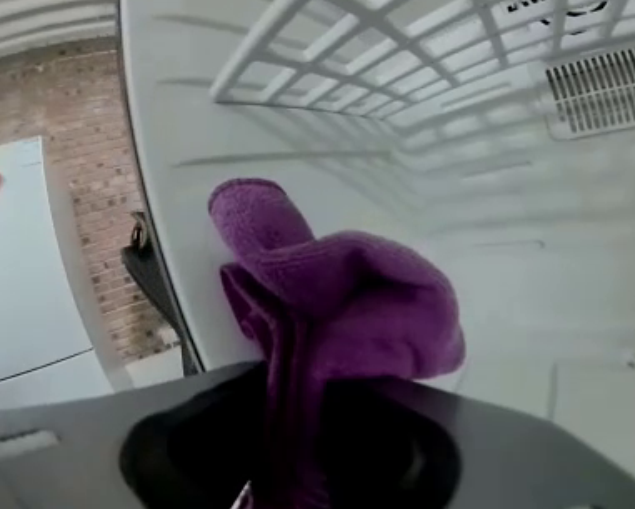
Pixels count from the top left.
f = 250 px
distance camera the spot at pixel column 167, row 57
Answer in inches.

3.3 in

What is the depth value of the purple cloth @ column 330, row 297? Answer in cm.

9.2 cm

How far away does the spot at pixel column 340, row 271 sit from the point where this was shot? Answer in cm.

8.9 cm

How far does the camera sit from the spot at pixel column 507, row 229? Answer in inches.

6.8 in

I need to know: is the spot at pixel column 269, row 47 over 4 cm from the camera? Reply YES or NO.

YES

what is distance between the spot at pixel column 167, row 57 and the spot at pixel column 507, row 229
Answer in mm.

244 mm

